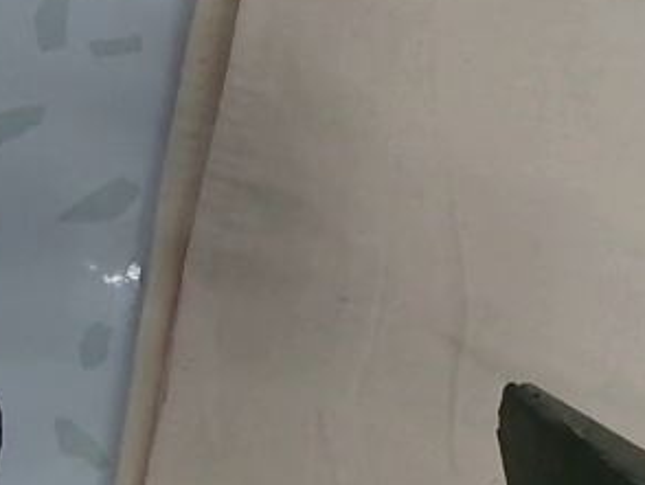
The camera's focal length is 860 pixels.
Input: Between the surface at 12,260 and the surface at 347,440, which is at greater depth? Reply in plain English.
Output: Comparing how far the surface at 12,260 and the surface at 347,440 are from the camera, the farther is the surface at 347,440.
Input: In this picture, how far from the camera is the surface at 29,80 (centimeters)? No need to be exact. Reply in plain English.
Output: Judging by eye, the surface at 29,80 is 18 centimetres from the camera.
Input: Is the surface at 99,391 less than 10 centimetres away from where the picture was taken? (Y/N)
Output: N.
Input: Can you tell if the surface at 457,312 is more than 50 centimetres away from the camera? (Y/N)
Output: N.
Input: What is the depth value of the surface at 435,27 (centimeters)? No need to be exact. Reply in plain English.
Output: The photo places the surface at 435,27 at a depth of 20 centimetres.
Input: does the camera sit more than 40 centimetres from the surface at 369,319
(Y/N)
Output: N.
